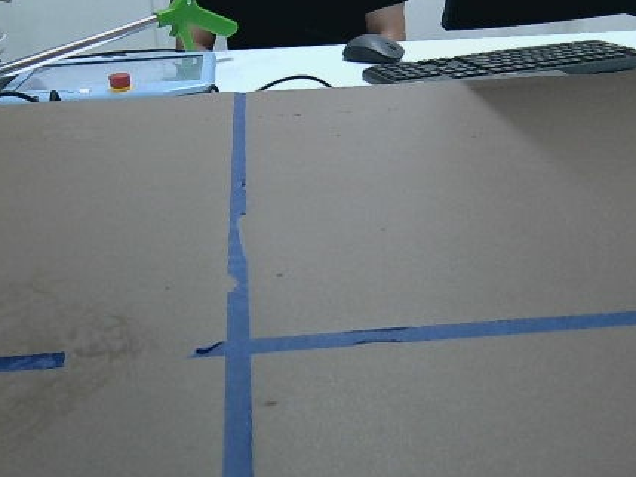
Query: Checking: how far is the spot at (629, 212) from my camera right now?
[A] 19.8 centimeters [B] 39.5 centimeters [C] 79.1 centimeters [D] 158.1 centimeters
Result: [B] 39.5 centimeters
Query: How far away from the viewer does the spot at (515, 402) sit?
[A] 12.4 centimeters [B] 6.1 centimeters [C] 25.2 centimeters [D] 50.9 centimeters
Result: [C] 25.2 centimeters
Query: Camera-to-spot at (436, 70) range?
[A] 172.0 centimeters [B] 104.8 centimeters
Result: [B] 104.8 centimeters
